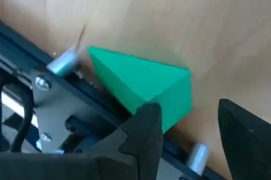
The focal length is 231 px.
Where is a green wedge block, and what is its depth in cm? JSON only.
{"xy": [144, 84], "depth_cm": 10.9}
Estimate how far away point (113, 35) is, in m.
0.114
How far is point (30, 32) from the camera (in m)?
0.143
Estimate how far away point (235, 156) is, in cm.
7.9
